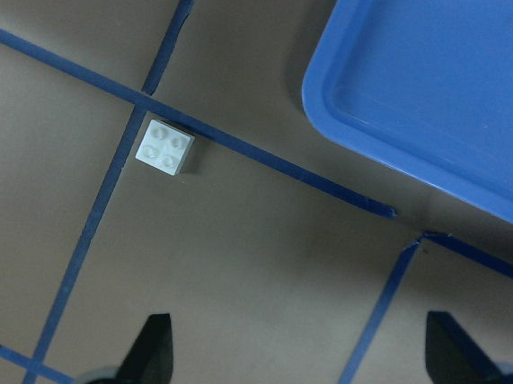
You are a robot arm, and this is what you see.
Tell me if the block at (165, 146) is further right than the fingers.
no

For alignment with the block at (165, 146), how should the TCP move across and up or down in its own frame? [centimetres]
left: 8.8 centimetres and up: 5.9 centimetres

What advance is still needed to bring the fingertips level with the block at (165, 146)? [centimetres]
15.2 centimetres

